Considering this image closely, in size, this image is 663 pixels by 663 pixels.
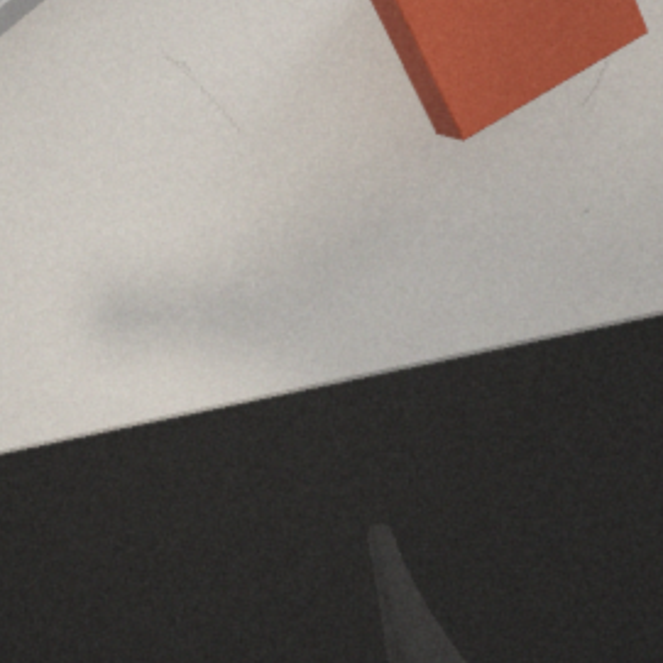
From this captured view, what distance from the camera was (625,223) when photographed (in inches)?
8.51

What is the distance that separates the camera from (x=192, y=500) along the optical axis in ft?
3.16

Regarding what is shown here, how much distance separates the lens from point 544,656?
1.04 m

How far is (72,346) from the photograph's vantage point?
22.1 cm

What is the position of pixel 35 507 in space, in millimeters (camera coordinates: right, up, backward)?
(-399, -238, -962)

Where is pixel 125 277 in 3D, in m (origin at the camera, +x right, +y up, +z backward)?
(-0.060, 0.015, -0.216)

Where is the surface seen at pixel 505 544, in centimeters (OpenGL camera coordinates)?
(22.0, -27.5, -99.0)

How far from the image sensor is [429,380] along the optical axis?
92.5cm

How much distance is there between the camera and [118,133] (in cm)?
20.5

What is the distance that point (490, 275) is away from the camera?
8.61 inches

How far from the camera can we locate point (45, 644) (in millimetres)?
1025

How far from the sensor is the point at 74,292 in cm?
21.6

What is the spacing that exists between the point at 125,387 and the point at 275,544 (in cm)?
80.5
